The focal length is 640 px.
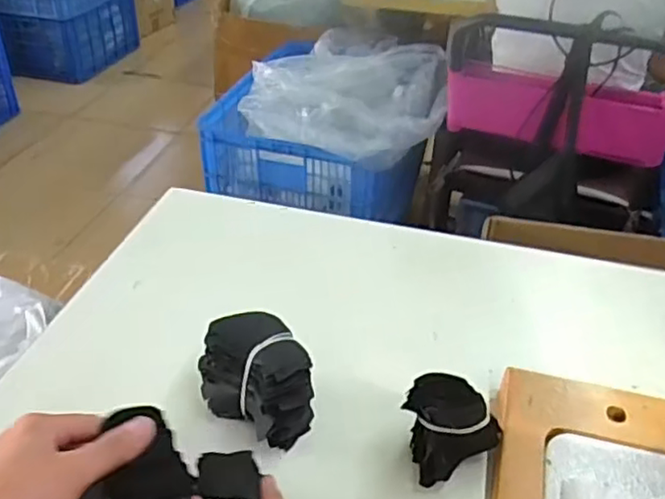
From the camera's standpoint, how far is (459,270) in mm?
646

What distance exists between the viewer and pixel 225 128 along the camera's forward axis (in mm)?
1414

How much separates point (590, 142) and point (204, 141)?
2.579 ft

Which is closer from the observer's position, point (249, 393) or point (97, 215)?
point (249, 393)

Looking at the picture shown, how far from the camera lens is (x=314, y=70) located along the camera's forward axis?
1.51 meters

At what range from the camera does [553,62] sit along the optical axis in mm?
1185

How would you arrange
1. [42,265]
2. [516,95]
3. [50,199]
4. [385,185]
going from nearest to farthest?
[42,265] → [516,95] → [385,185] → [50,199]

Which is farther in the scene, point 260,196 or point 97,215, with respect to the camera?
point 97,215

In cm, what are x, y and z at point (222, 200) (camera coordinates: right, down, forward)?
(-13.3, -5.9, 77.7)

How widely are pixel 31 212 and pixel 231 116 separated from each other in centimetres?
104.8

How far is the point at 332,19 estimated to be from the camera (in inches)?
82.06

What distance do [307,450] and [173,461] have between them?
11.0cm

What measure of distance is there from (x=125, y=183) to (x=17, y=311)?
174.7cm

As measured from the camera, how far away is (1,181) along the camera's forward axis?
7.173ft

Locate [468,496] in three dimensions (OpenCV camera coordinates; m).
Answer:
(0.098, 0.179, 0.464)

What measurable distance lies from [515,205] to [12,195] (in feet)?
5.54

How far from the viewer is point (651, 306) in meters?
0.61

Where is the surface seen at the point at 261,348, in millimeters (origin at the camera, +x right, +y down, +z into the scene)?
(-53, 73, 478)

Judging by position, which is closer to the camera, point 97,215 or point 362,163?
point 362,163

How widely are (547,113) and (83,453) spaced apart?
3.485ft

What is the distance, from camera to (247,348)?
48.6cm

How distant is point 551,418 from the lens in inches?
19.27

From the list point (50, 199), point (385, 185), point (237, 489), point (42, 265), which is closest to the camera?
point (237, 489)
